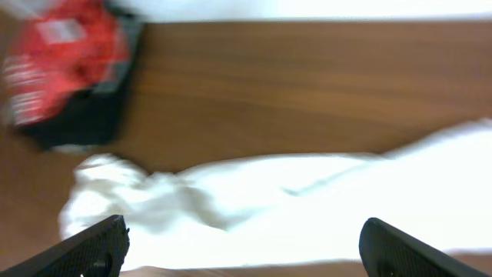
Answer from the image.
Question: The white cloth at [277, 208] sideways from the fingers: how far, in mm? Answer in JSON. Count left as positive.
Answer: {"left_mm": -42}

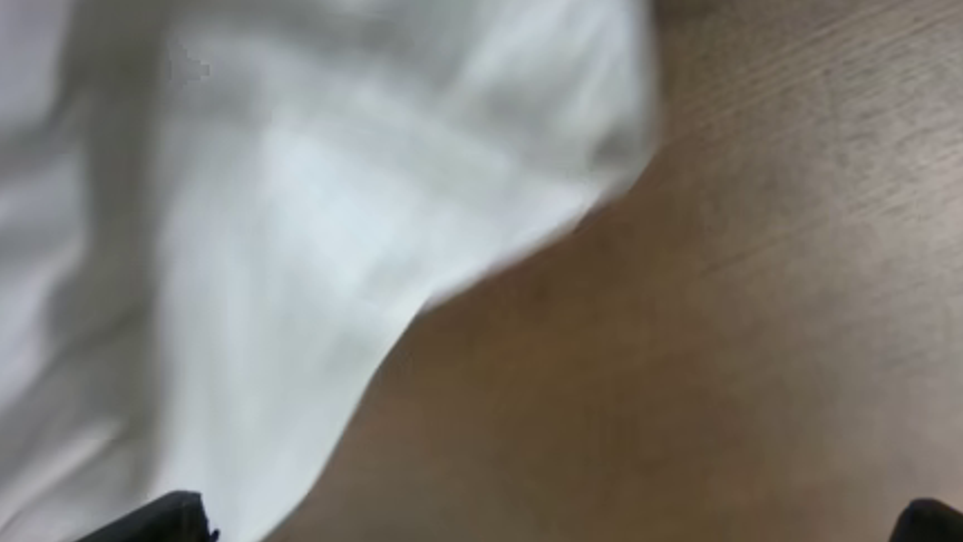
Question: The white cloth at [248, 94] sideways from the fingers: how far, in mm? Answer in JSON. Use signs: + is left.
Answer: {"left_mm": 79}

